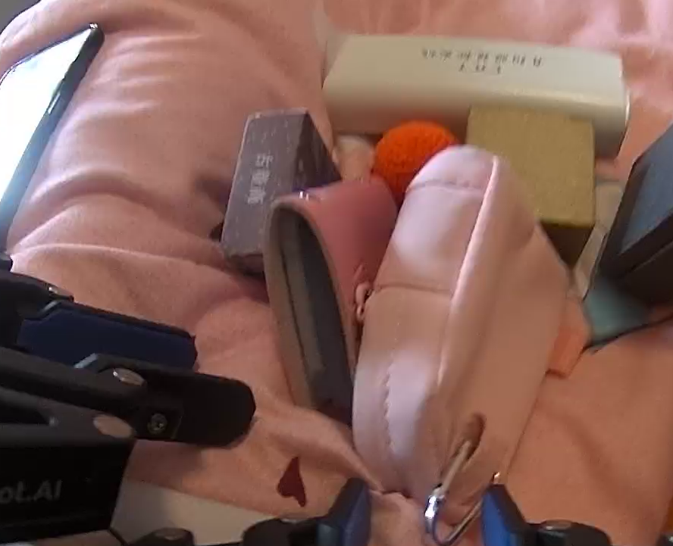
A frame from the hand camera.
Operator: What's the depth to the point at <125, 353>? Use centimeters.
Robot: The depth is 15.1 cm.
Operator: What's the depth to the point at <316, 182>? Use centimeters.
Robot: The depth is 20.6 cm.
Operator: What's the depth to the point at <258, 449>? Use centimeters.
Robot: The depth is 15.0 cm.
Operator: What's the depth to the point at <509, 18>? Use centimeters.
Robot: The depth is 33.1 cm.
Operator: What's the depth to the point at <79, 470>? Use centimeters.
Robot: The depth is 7.9 cm.
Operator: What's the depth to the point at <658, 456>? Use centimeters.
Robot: The depth is 17.7 cm.
